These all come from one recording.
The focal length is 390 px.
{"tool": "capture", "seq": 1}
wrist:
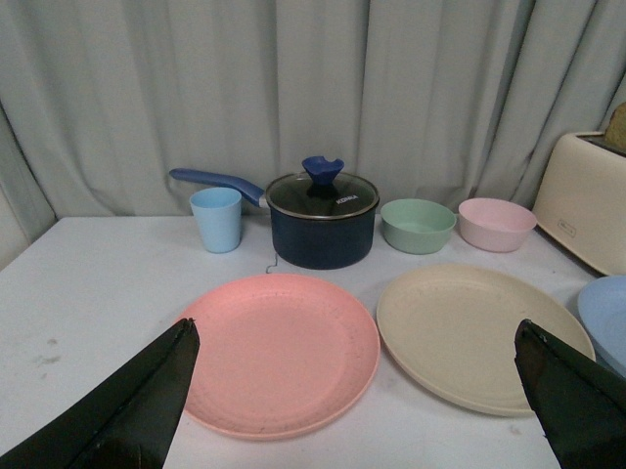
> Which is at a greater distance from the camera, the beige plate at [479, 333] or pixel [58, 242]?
Pixel [58, 242]
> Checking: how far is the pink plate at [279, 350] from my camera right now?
~17.2 in
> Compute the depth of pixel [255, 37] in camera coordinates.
~21.1 in
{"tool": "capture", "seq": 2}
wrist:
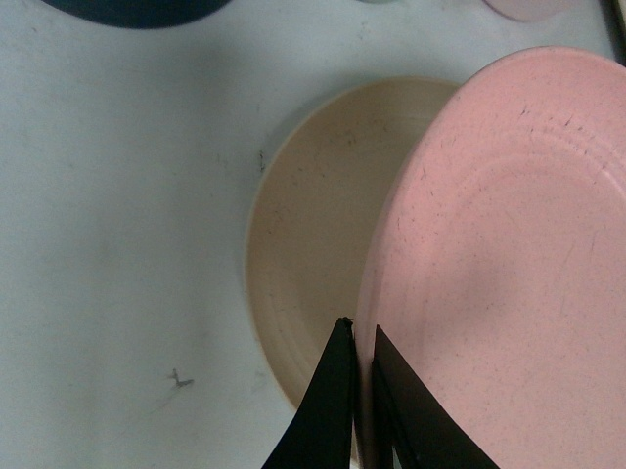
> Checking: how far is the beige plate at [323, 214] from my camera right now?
~8.3 in
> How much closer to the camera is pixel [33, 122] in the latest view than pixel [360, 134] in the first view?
16.9 in
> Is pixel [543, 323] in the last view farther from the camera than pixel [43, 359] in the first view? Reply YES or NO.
NO
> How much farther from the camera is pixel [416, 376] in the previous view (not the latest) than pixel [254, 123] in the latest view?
6.3 in
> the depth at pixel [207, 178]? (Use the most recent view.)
~8.1 in
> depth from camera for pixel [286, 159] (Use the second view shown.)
~7.5 in
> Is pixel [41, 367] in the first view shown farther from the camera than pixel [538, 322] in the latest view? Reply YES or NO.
YES
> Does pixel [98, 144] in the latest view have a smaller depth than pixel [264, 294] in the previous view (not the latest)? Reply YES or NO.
YES
